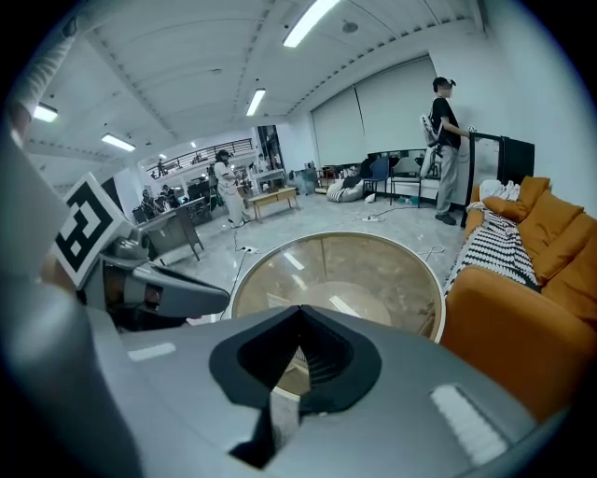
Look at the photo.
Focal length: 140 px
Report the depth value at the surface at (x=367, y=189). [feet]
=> approximately 8.8ft
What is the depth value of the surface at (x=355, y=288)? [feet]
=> approximately 2.0ft
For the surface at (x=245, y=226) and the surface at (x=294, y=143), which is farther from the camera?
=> the surface at (x=294, y=143)
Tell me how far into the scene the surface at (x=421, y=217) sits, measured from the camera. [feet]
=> approximately 4.8ft
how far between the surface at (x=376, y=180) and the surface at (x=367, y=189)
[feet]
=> approximately 1.6ft
